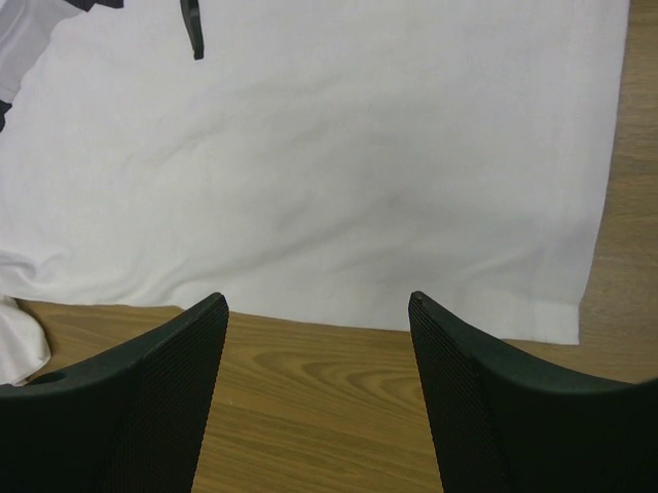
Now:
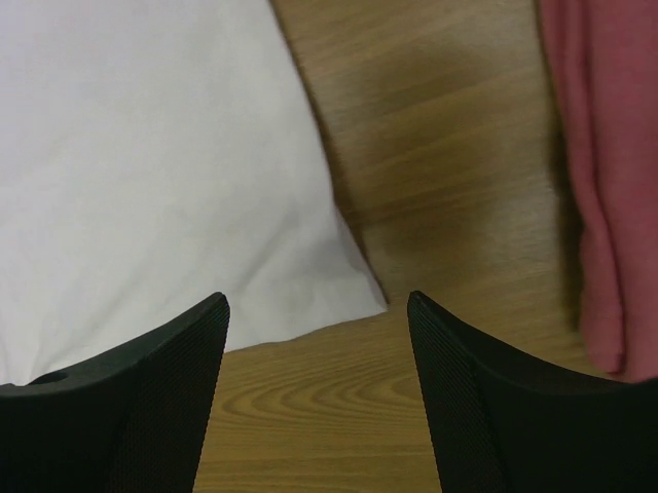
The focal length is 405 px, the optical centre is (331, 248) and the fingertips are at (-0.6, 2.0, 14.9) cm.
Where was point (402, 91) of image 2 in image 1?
out of view
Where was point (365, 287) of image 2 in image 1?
[569, 318]
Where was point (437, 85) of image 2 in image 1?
out of view
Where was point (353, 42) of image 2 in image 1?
out of view
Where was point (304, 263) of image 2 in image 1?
[520, 278]
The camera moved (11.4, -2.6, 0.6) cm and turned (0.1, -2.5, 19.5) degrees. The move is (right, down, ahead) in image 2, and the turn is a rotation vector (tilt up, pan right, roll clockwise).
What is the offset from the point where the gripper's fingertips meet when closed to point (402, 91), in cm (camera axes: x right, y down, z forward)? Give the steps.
In image 1: out of view, so can't triangulate
Estimated depth ≈ 15.6 cm
Right of the camera = (x - centre x) * depth / focal length = (402 - 331) * 15.6 / 405 = 2.7 cm
Down from the camera = (y - centre y) * depth / focal length = (91 - 248) * 15.6 / 405 = -6.0 cm
From the fingertips = (right, down, depth) - fingertips = (2.7, -6.0, 15.6) - (-0.6, 2.0, 14.9) = (3.3, -8.0, 0.7) cm
Between the fingers? no
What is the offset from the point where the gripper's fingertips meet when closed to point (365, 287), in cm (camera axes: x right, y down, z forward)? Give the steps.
In image 1: (569, 318)
Lens distortion: small
With the camera's turn undone = (569, 318) rotated by (-0.1, 2.5, -19.5) degrees = (603, 232)
Disparity in x = 603 - 365 = 238 px
Pixels from centre = 603 - 331 = 272 px
Depth = (focal length * move right - pixels from centre * move ahead) / disparity = (405 * 11.4 - 272 * 0.6) / 238 = (4617 - 163.2) / 238 = 4453.8 / 238 = 18.7 cm
Right of the camera = (x - centre x) * depth / focal length = (365 - 331) * 18.7 / 405 = 1.6 cm
Down from the camera = (y - centre y) * depth / focal length = (287 - 248) * 18.7 / 405 = 1.8 cm
From the fingertips = (right, down, depth) - fingertips = (1.6, 1.8, 18.7) - (-0.6, 2.0, 14.9) = (2.2, -0.2, 3.8) cm
Between the fingers? no
